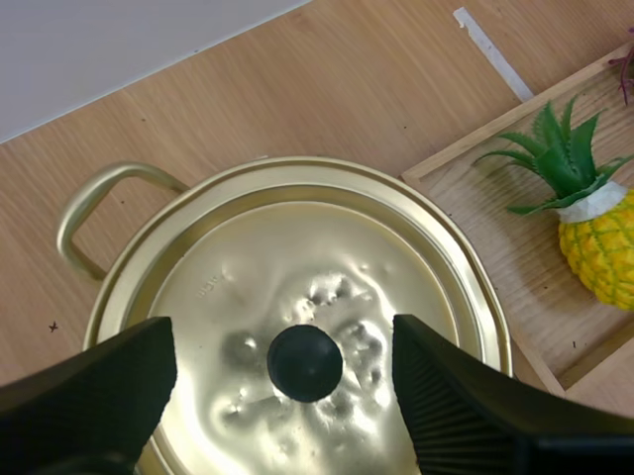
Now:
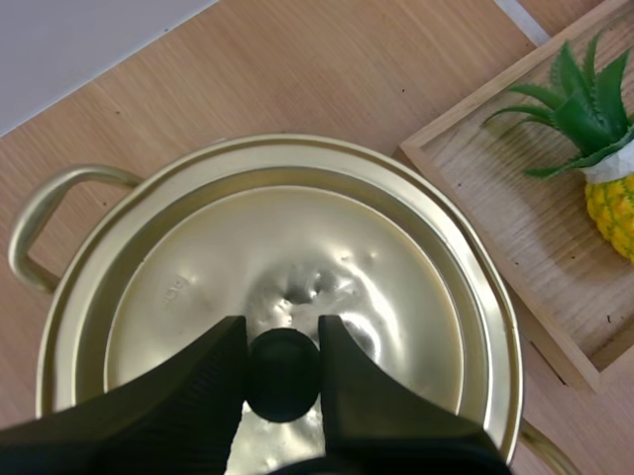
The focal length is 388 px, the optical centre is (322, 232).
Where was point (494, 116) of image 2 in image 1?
[484, 157]
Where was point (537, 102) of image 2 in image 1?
[521, 149]
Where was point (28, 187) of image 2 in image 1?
[49, 180]
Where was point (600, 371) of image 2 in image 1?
[565, 390]
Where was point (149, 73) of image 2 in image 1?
[176, 88]
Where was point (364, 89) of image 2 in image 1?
[370, 122]
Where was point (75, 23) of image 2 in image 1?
[112, 36]
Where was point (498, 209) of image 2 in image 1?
[483, 239]
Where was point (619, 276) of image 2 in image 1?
[584, 307]
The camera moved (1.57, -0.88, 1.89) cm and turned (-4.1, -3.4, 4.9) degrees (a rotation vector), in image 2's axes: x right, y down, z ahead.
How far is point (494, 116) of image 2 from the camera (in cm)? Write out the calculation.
Same point in image 1: (484, 157)
Lens distortion: small
Without the rotation = (484, 157) rotated by (4.1, 3.4, -4.9) degrees = (506, 110)
Disparity in x = 506 - 494 = 12 px
Pixels from centre = 506 - 322 = 184 px
Depth = (focal length * move right - pixels from centre * move ahead) / disparity = (388 * 1.57 - 184 * 1.89) / 12 = (609.16 - 347.76) / 12 = 261.4 / 12 = 21.8 cm
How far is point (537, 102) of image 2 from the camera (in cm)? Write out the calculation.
Same point in image 1: (521, 149)
Lens distortion: small
Without the rotation = (521, 149) rotated by (4.1, 3.4, -4.9) degrees = (546, 97)
Disparity in x = 546 - 537 = 9 px, too small to triangulate
Depth by eye ≈ 22.4 cm
